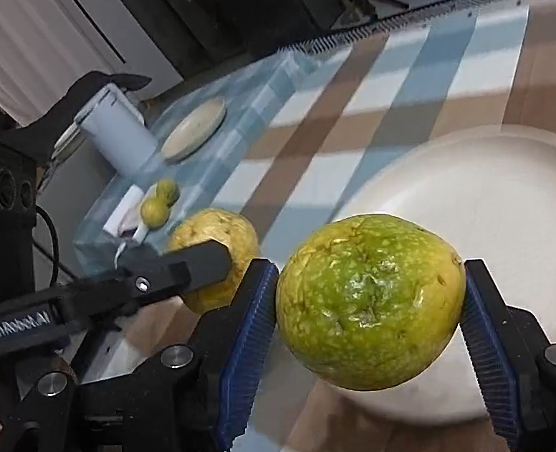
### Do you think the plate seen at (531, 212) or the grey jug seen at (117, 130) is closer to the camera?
plate

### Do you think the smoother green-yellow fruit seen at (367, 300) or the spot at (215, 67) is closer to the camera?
smoother green-yellow fruit seen at (367, 300)

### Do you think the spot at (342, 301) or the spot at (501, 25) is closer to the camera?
spot at (342, 301)

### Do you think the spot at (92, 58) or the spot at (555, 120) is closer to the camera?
spot at (555, 120)

